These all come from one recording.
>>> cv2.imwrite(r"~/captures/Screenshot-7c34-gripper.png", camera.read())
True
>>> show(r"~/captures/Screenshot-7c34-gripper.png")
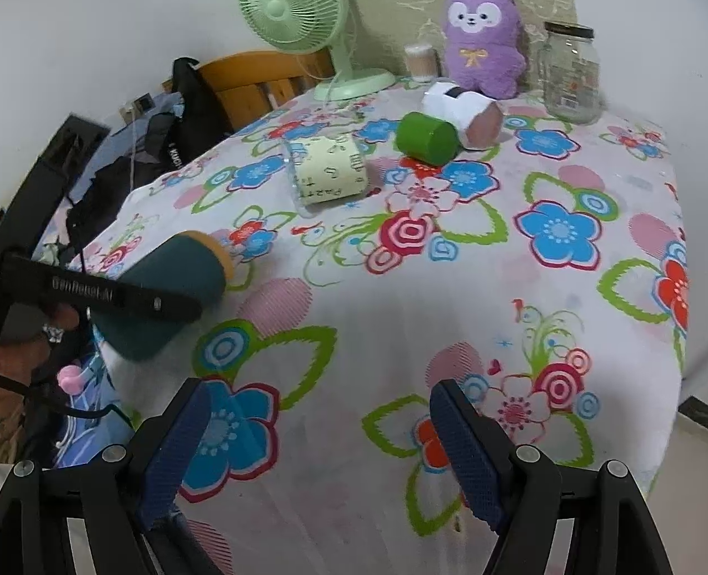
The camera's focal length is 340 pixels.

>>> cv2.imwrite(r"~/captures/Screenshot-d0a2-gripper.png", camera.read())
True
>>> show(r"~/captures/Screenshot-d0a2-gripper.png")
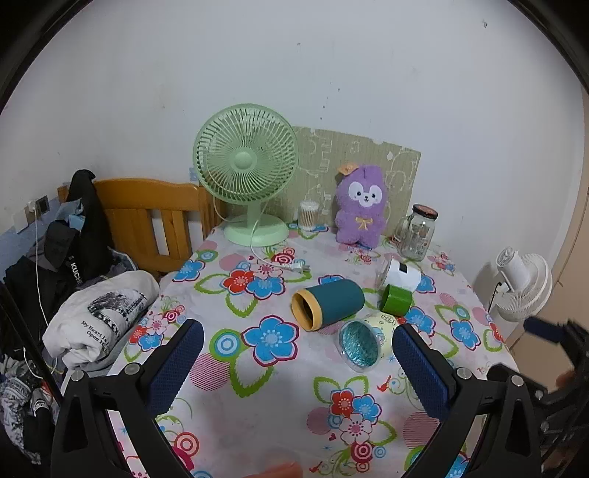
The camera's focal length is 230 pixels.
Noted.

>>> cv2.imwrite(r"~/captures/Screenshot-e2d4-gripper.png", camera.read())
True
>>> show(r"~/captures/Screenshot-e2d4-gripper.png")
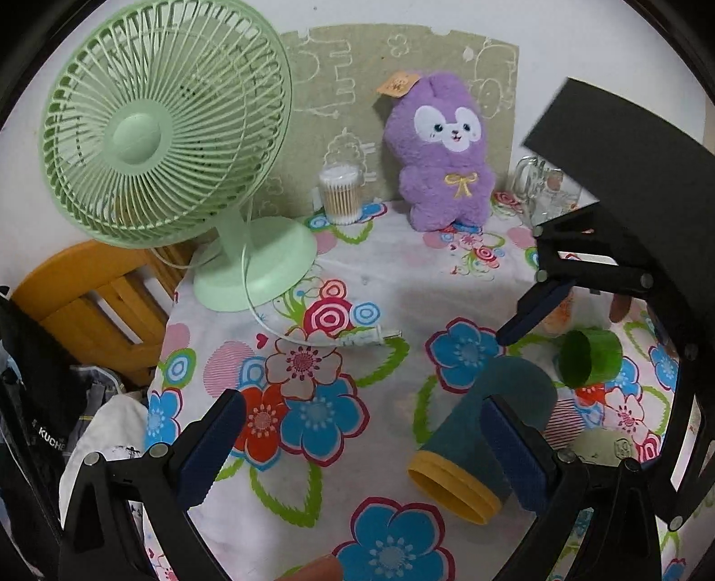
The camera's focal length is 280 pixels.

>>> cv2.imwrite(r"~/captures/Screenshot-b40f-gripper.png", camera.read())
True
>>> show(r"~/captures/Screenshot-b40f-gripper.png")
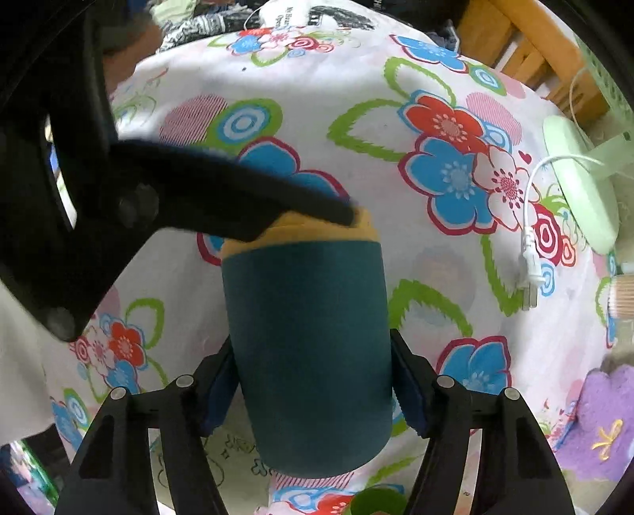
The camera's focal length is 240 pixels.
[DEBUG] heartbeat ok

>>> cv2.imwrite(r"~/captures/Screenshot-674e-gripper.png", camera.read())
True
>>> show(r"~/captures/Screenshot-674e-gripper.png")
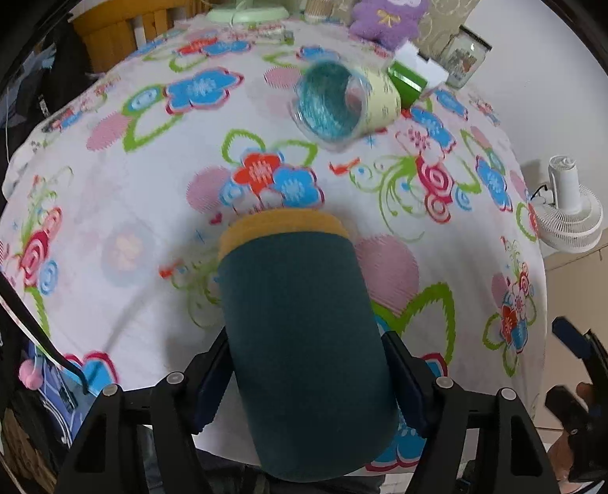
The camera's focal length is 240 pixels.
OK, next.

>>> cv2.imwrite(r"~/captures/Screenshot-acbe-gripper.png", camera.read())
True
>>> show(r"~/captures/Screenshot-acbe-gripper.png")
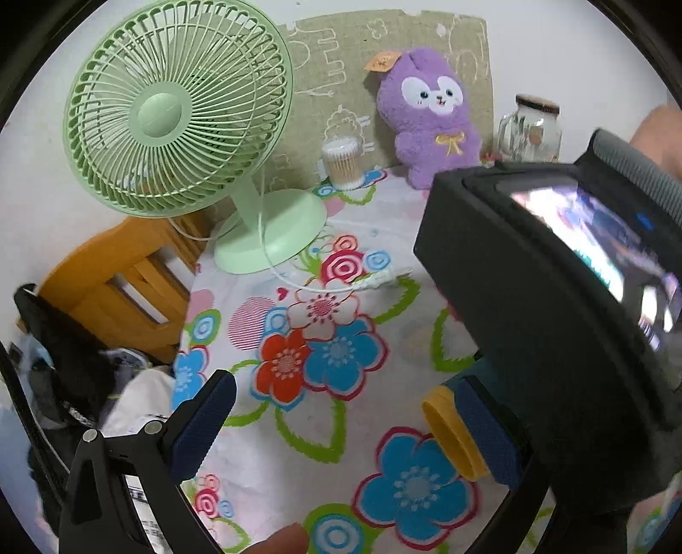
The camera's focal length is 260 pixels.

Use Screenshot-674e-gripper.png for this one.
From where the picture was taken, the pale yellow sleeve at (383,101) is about 0.154 metres away.
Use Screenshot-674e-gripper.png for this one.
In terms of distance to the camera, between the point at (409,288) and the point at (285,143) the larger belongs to the point at (285,143).
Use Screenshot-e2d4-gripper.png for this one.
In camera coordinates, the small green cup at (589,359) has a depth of 0.159 metres.
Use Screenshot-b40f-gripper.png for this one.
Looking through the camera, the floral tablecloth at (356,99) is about 0.142 metres away.
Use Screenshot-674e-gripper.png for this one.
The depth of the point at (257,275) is 0.077 metres.
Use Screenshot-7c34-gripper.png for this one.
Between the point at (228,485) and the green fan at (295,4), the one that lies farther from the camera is the green fan at (295,4).
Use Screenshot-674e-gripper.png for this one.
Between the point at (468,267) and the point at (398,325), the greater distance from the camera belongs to the point at (468,267).
